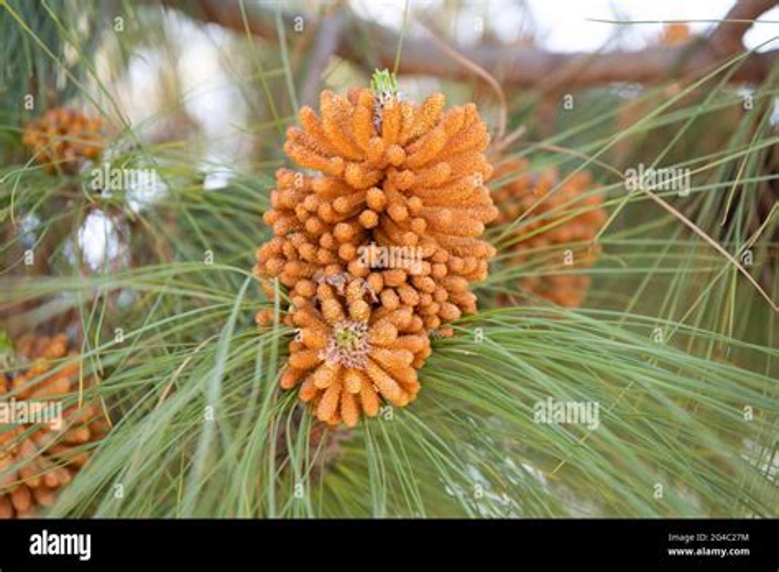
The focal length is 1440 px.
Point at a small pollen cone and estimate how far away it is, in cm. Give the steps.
Pixel: (64, 140)
Edge pixels: (23, 142), (102, 137)
Apparent size = sqrt((102 - 23)**2 + (142 - 137)**2) = 79 px
Real size ~ 6.5 cm
Depth = focal length * real size / apparent size = 1440 * 6.5 / 79 = 118.5 cm
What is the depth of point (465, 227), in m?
0.930
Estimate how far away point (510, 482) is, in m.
1.008
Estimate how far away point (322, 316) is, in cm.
93.5
